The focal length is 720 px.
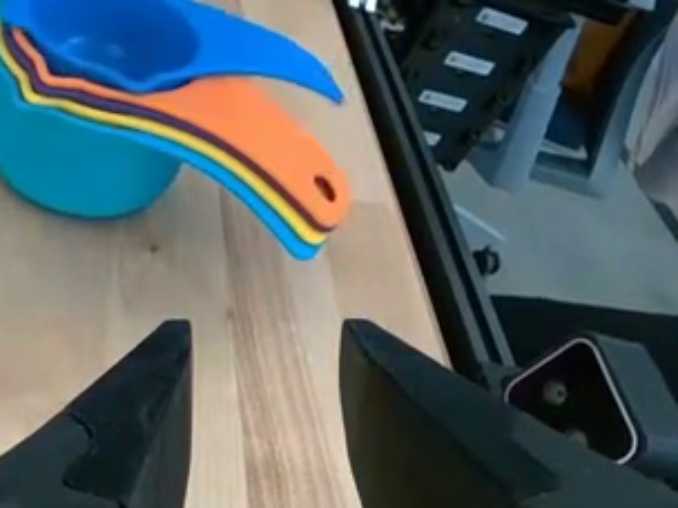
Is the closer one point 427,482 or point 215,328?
point 427,482

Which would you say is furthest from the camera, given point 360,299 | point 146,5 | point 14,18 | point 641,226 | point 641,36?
point 641,226

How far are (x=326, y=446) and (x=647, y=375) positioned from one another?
106 millimetres

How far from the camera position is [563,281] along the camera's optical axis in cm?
195.3

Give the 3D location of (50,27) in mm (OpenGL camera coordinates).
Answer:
(-99, 79, -233)

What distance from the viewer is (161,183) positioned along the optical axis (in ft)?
0.869

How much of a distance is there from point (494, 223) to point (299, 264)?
67.99 inches

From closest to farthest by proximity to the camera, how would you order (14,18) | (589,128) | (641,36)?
(14,18), (641,36), (589,128)

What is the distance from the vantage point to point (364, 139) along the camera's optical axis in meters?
0.389

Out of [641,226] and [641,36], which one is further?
[641,226]

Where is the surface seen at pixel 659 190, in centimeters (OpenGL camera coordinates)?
(52.1, 10.9, -132.1)

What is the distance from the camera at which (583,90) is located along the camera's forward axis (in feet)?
3.961

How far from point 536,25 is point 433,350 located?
0.428 metres

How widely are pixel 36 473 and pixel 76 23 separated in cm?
22.4

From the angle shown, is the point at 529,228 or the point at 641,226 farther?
the point at 641,226

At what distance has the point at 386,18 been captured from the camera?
24.86 inches

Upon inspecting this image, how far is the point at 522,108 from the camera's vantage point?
112.9 centimetres

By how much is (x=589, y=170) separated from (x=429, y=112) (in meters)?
0.676

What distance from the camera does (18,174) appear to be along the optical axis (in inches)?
9.61

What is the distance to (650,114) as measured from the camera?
115.6 cm

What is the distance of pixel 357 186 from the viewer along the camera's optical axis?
0.358 m

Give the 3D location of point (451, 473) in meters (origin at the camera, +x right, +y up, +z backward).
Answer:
(0.010, -0.021, -0.073)

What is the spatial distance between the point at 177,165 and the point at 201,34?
4.9cm
